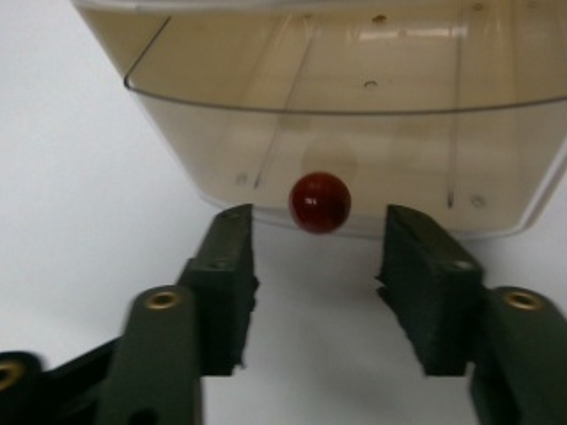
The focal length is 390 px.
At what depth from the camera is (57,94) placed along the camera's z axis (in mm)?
276

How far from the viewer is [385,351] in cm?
13.5

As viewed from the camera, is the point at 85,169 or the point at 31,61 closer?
the point at 85,169

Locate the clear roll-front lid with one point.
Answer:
(365, 98)

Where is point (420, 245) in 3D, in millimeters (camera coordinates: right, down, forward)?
(28, 7, 79)

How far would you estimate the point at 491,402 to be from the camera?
0.063m

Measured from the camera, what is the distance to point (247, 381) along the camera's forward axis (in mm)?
140

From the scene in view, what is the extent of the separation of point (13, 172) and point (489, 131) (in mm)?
269

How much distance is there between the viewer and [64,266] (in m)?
0.188

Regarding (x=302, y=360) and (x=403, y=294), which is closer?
(x=403, y=294)

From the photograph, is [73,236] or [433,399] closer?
[433,399]

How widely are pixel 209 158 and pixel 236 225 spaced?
0.366 feet

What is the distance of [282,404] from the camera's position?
0.436ft

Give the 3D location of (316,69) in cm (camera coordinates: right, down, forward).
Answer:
(2.0, -8.8, 23.8)

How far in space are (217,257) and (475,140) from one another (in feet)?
0.469

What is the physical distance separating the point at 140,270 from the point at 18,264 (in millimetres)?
72

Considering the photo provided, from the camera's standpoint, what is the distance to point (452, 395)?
0.123 m

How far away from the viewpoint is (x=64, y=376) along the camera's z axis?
0.202ft
